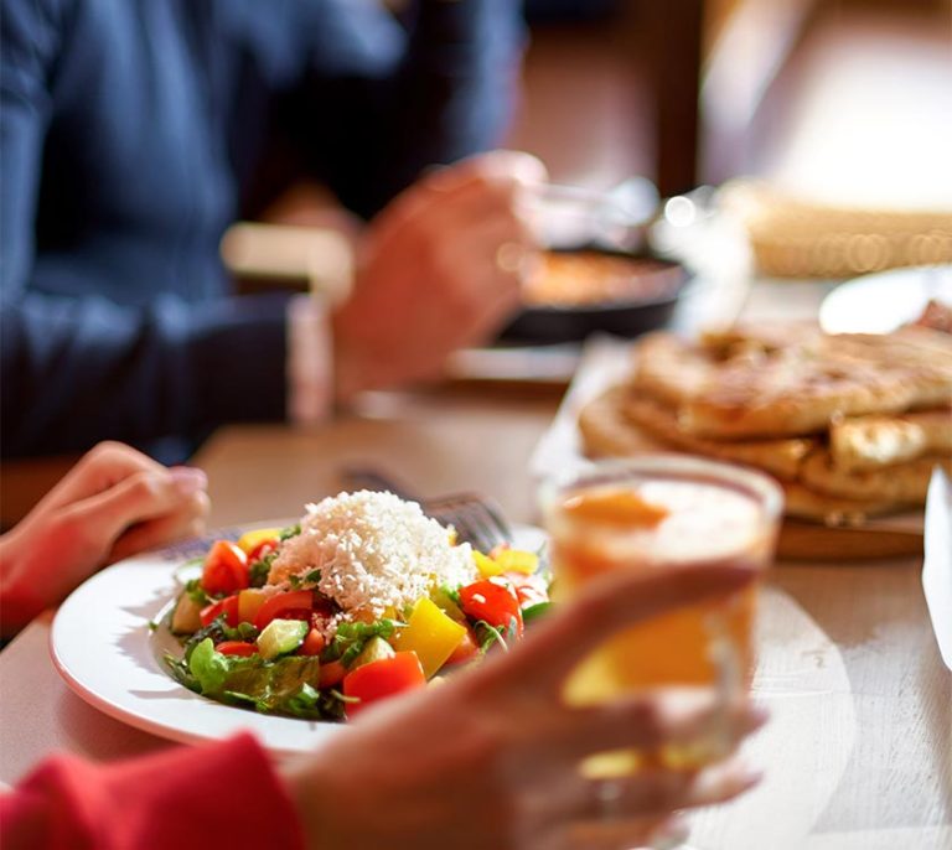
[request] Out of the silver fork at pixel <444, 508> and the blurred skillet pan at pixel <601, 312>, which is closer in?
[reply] the silver fork
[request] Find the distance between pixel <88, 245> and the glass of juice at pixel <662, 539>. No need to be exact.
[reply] 100 cm
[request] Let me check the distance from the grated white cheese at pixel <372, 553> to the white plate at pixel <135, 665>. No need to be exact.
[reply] 12 cm
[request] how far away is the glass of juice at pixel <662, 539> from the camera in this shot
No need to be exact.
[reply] 78 cm
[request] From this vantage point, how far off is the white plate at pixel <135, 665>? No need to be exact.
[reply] 94 cm
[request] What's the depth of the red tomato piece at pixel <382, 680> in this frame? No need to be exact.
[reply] 89 cm
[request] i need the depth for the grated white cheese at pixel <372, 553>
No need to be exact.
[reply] 94 cm
